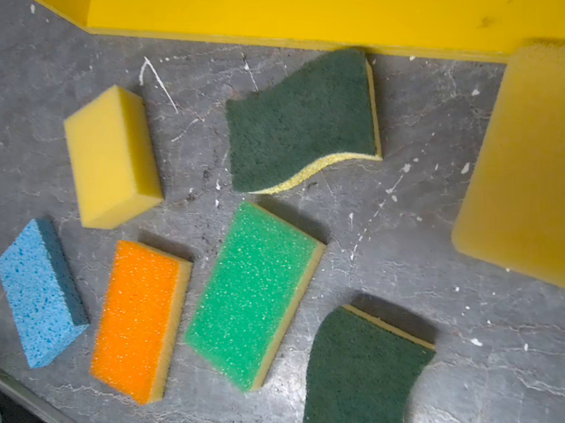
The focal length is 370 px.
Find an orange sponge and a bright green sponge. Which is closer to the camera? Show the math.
Orange sponge: pixel (148, 276), depth ≈ 30.3 cm
Bright green sponge: pixel (268, 258), depth ≈ 26.0 cm
Comparison: 26.0 < 30.3
Closer to the camera: bright green sponge
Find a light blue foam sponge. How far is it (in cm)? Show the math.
Location: (49, 315)
Endpoints: (21, 232), (61, 351)
Apparent size = √((61 - 21)² + (351 - 232)²) = 126 px
True size ≈ 12.5 cm
Distance = focal length × true size / apparent size = 370 × 12.5 / 126 = 36.7 cm
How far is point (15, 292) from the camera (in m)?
0.379
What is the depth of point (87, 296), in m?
0.360
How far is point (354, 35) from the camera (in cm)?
25.4
